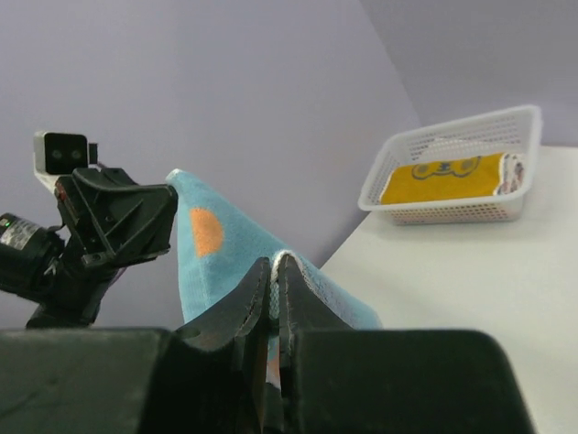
the spot at (370, 142) distance from lens (cm)	92.1
the spot at (532, 67) depth (cm)	65.3
farther item, the spot at (387, 57) vs the spot at (419, 309)	spot at (387, 57)
the spot at (354, 59) / the spot at (370, 142) distance (cm)	20.3
the spot at (504, 211) or the spot at (354, 59) in front	spot at (504, 211)
